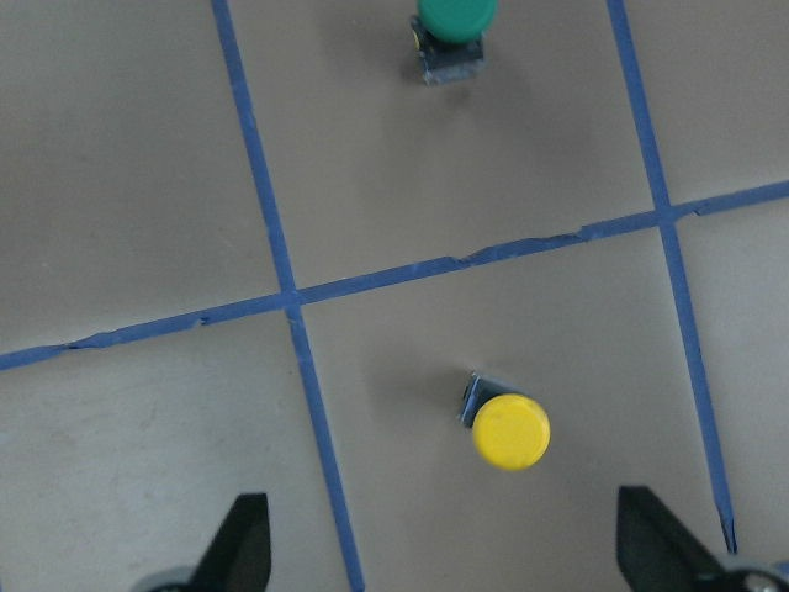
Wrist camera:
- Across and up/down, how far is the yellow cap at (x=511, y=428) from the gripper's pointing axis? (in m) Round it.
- 0.04 m right; 0.02 m down
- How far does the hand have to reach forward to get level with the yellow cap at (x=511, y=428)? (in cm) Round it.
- 12 cm
